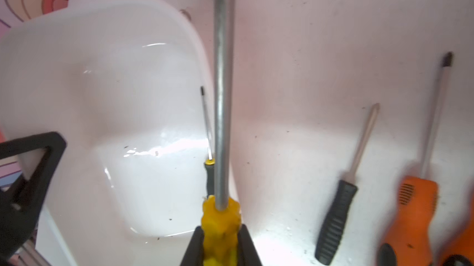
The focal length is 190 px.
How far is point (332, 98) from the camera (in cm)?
18.5
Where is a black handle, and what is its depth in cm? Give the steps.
Position in the image: (332, 229)
Edge pixels: (321, 262), (349, 182)
Apparent size = sqrt((349 - 321)**2 + (262 - 182)**2) = 85 px
Physical size ~ 7.3 cm
Depth = focal length * physical size / apparent size = 190 * 7.3 / 85 = 16.3 cm
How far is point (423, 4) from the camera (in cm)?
16.1
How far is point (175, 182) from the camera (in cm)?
22.2
